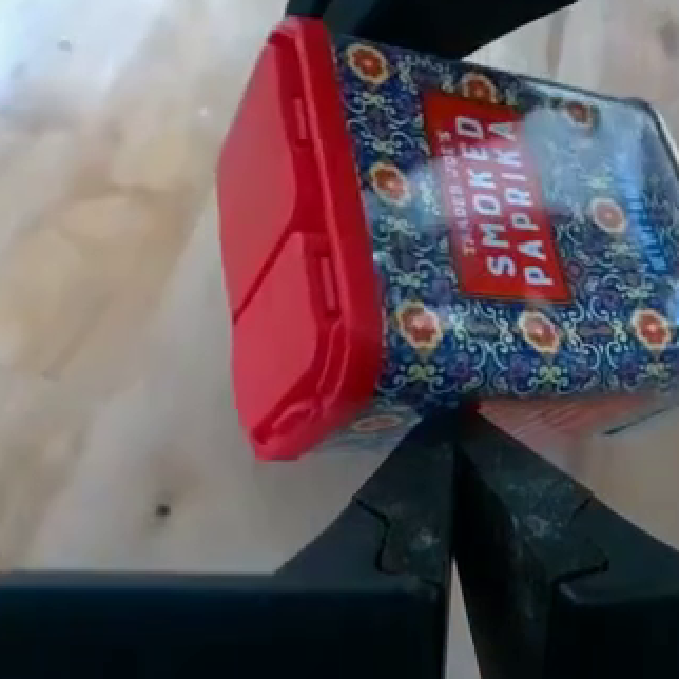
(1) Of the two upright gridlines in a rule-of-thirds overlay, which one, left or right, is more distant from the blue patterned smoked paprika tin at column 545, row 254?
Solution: left
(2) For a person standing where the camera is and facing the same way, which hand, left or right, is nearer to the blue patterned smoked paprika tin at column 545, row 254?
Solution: right
